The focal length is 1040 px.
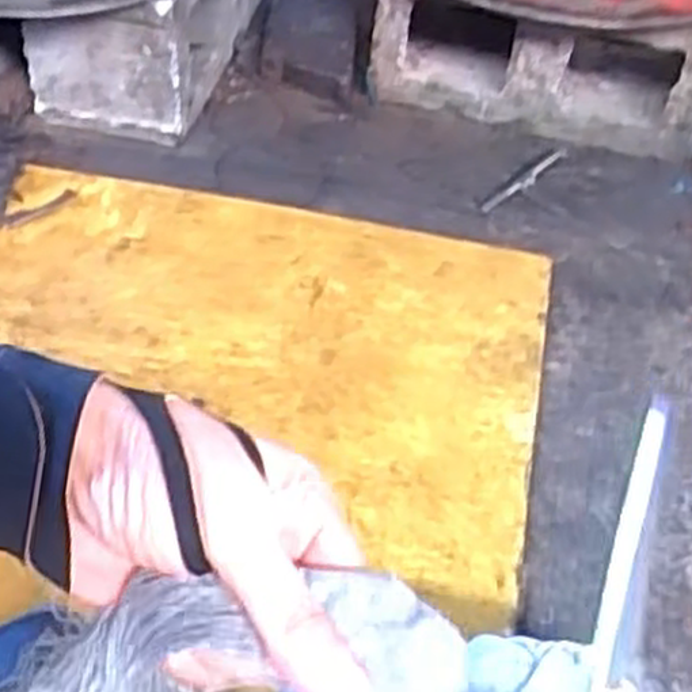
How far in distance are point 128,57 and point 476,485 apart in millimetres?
591

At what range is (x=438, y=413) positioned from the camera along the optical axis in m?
0.950

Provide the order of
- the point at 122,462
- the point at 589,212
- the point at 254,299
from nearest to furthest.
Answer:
the point at 122,462 → the point at 254,299 → the point at 589,212

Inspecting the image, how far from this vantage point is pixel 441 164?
117.7 cm

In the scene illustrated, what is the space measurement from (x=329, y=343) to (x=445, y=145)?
1.096ft

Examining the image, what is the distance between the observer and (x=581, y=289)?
3.480 ft

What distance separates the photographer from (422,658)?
0.993 ft

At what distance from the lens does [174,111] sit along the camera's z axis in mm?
1148

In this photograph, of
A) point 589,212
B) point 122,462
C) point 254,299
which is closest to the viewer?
point 122,462

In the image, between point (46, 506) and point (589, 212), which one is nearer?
point (46, 506)

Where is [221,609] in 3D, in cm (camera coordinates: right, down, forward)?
(-3.7, 7.7, 30.5)

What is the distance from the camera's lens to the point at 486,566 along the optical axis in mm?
850

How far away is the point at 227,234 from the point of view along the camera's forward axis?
108.4 cm

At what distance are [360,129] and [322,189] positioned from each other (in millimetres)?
100

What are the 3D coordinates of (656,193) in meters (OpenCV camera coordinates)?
(0.336, -0.167, 1.159)

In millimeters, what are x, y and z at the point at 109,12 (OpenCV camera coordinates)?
(-246, -346, 1058)

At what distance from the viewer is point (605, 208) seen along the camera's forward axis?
114.7cm

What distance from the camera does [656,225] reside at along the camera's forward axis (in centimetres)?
112.2

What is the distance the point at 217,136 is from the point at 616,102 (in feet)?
1.511

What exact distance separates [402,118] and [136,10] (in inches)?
13.29

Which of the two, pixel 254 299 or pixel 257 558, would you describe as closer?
pixel 257 558

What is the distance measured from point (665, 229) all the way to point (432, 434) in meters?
0.374
